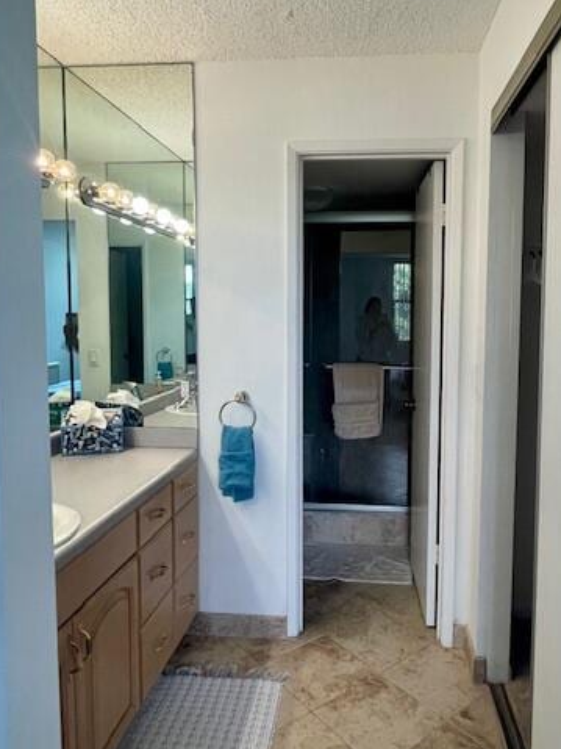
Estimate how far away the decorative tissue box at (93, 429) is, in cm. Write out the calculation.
Endpoints: (60, 429), (125, 429)
Physical span ≈ 27.2 cm
Span in the image = 125 − 60 = 65 px
Focal length ≈ 510 px
Depth = focal length × physical span / span in the image = 510 × 27.2 / 65 = 213.4 cm
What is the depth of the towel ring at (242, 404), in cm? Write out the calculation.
Endpoints: (218, 413), (256, 413)
Physical span ≈ 16.7 cm
Span in the image = 256 − 218 = 38 px
Depth = focal length × physical span / span in the image = 510 × 16.7 / 38 = 224.1 cm
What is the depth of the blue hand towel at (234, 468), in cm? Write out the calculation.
Endpoints: (237, 426), (237, 502)
Physical span ≈ 32.5 cm
Span in the image = 502 − 426 = 76 px
Depth = focal length × physical span / span in the image = 510 × 32.5 / 76 = 218.1 cm
